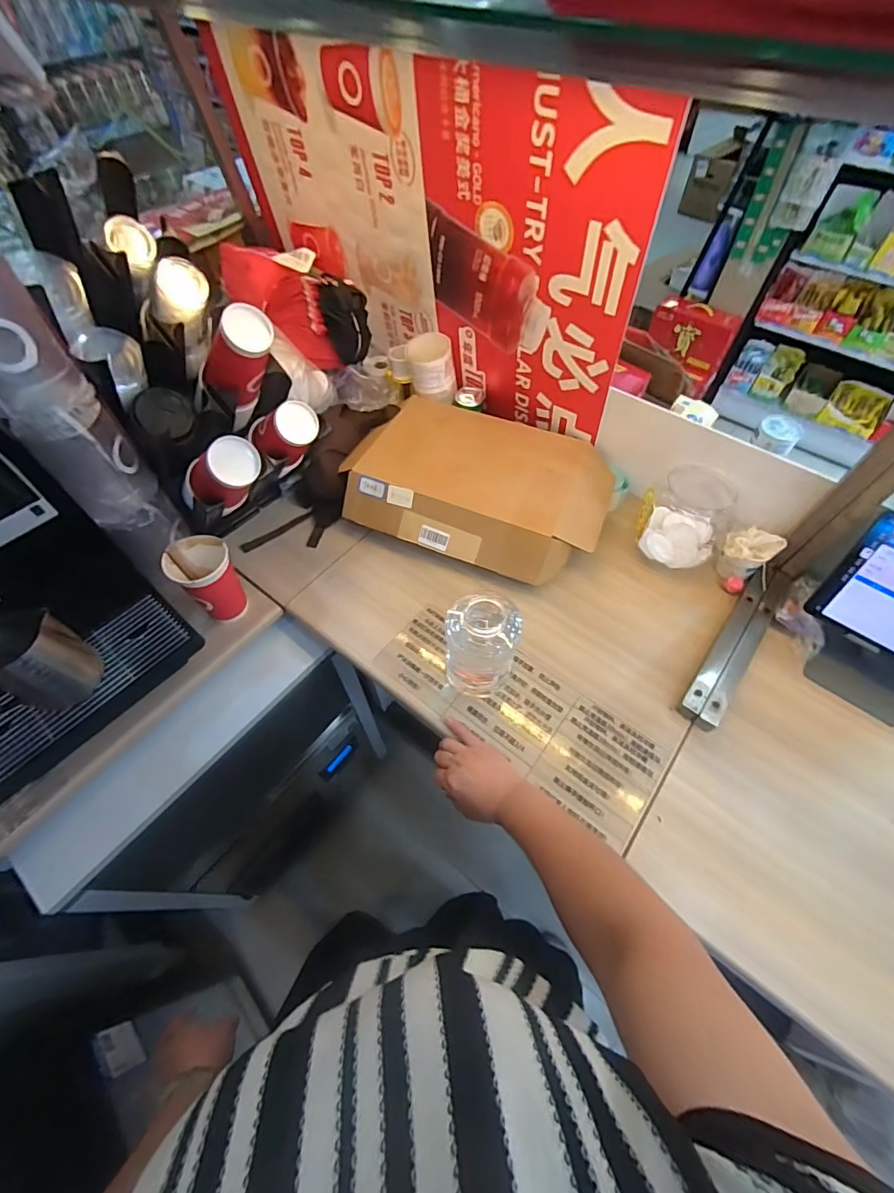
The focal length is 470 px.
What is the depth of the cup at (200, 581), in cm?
71.5
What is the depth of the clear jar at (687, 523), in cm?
74.8
